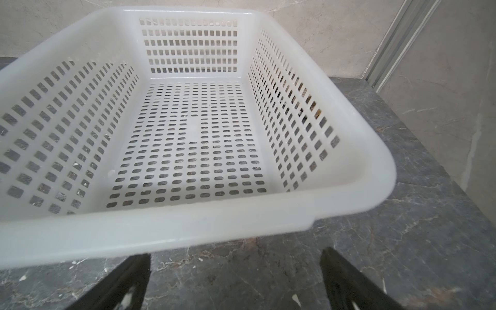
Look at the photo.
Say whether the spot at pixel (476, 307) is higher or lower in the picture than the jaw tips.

Lower.

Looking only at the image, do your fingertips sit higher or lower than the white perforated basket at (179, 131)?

Lower.

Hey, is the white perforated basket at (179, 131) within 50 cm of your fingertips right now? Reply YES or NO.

YES.

